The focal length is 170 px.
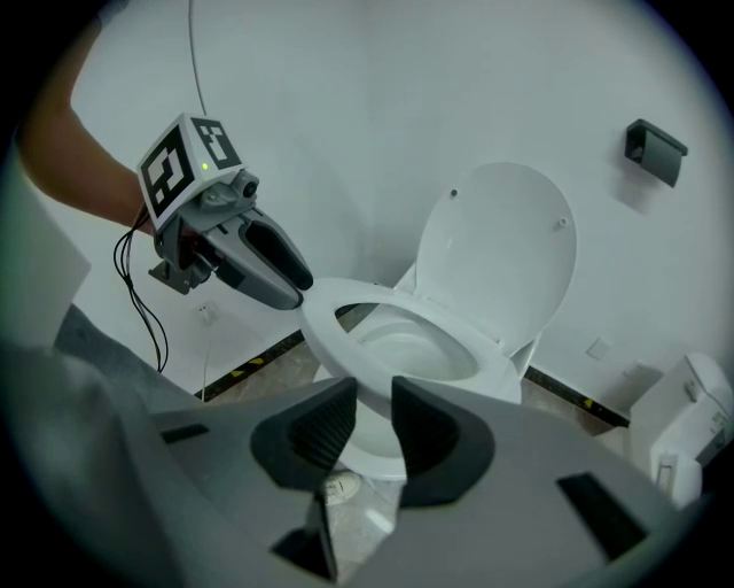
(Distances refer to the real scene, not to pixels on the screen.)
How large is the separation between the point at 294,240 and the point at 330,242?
7.59 inches

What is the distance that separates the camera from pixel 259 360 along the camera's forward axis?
28.60 inches

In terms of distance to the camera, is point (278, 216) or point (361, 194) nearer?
point (278, 216)

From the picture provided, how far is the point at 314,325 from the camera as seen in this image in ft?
0.492

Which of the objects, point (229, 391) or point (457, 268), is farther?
point (229, 391)

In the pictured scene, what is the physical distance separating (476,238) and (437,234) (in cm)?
10.6

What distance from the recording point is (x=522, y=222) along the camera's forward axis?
0.911 feet

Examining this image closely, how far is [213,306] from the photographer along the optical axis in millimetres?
528

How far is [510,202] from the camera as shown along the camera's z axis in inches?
11.19

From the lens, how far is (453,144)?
500mm

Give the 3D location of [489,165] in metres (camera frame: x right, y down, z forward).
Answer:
(0.266, -0.284, 0.290)

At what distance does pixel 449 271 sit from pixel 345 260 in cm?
62.0

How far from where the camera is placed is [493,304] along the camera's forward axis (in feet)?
1.200

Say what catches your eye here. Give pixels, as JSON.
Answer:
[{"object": "seat", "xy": [329, 316]}]

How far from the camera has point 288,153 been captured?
1.620 feet

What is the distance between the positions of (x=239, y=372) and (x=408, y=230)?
1.078 m

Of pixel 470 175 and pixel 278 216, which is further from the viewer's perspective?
pixel 278 216

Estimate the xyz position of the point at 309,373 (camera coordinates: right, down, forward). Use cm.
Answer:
(-29.0, 38.4, 74.8)
